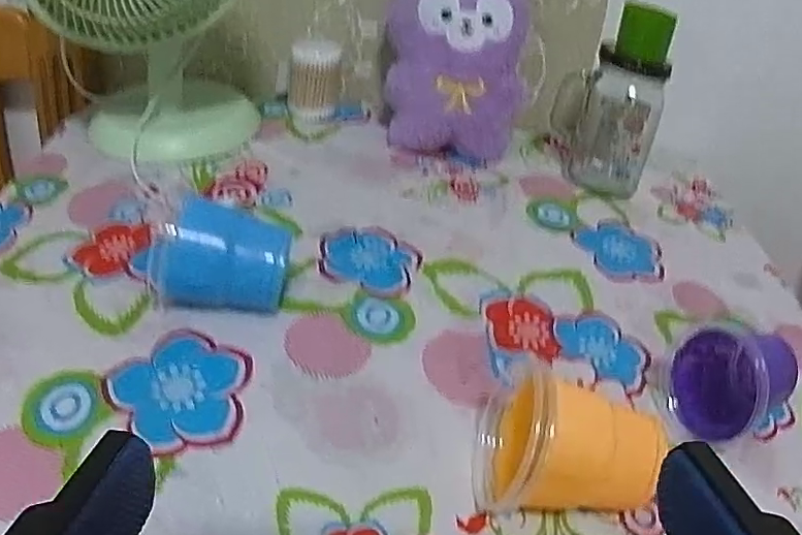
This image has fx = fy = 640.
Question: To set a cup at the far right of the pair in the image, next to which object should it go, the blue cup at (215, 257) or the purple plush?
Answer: the purple plush

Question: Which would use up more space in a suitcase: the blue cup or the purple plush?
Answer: the purple plush

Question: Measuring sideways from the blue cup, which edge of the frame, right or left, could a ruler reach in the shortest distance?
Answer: left

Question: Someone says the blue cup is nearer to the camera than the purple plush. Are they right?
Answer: yes

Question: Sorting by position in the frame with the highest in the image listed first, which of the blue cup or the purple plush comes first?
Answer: the purple plush

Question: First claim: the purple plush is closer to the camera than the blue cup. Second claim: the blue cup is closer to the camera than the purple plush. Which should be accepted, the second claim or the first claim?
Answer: the second claim

